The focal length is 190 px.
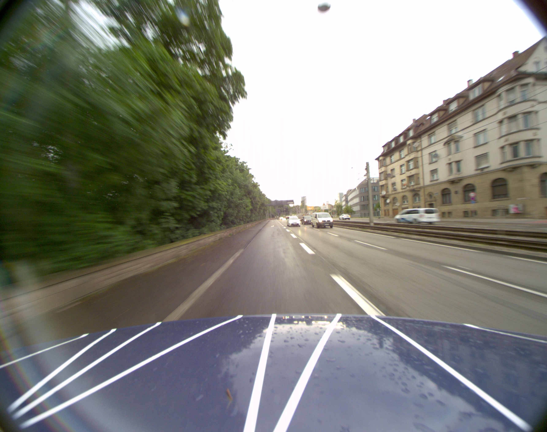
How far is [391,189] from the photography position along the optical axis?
4593cm

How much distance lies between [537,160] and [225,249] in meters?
34.8

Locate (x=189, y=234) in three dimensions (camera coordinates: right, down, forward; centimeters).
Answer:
(-510, 98, 1154)

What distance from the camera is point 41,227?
132 inches

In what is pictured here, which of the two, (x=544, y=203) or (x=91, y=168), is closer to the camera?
(x=91, y=168)

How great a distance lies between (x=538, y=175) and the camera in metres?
21.8

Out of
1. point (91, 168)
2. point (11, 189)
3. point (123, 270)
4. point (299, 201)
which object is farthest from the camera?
point (299, 201)

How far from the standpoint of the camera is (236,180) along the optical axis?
20.0 metres

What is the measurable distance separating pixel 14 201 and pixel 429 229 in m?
20.9

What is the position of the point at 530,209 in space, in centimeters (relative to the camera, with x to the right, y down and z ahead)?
(2903, -97, 2177)

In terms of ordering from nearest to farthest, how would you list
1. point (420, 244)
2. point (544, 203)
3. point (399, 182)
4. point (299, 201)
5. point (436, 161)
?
point (420, 244) → point (544, 203) → point (436, 161) → point (399, 182) → point (299, 201)

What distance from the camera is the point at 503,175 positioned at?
23.7 meters

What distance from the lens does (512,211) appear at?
74.7ft

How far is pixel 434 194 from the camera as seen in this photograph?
111 ft

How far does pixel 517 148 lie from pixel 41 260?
38.3 meters

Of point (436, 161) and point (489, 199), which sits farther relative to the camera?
point (436, 161)

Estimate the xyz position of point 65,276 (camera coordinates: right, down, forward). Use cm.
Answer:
(-386, 107, 356)

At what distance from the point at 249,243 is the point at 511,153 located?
3282 centimetres

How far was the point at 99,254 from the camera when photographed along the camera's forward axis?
13.2 ft

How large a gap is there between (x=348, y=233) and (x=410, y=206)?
32.4 metres

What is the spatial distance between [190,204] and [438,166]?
40.4m

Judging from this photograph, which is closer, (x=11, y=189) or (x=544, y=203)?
(x=11, y=189)

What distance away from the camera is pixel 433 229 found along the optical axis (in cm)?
1543
